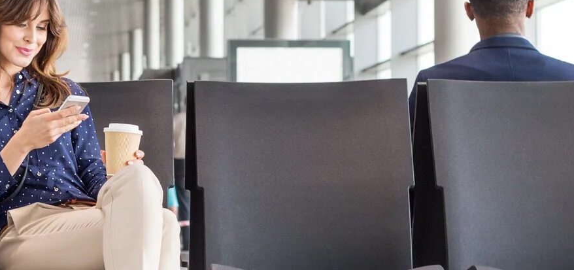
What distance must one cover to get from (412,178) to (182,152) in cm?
438

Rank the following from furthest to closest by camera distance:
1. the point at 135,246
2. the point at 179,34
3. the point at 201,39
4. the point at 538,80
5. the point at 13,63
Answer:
the point at 179,34
the point at 201,39
the point at 538,80
the point at 13,63
the point at 135,246

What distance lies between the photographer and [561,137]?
3024 millimetres

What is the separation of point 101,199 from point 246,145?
60 centimetres

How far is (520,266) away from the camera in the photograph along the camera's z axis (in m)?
2.96

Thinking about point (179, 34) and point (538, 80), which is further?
point (179, 34)

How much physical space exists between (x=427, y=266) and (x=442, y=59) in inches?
305

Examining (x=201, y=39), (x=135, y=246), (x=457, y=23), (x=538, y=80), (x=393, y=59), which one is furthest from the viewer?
(x=201, y=39)

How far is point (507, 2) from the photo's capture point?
336cm

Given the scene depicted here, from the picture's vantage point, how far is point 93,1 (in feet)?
98.8

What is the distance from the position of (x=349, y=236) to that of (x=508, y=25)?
821 millimetres

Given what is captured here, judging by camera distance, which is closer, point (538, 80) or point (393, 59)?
point (538, 80)

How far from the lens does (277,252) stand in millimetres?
2954

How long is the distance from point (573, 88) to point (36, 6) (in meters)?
1.31

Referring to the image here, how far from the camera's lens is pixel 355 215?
9.76ft

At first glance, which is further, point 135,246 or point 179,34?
point 179,34

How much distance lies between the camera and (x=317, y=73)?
1232 centimetres

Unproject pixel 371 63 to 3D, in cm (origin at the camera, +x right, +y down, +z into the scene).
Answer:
(109, -92, 1602)

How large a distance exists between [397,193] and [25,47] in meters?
0.95

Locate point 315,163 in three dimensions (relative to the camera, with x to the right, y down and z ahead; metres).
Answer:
(0.07, 0.07, 3.00)

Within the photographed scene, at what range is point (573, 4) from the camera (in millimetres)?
10705

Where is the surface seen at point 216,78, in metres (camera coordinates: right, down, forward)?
(-0.80, -0.64, 13.87)

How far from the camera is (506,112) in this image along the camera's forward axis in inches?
119
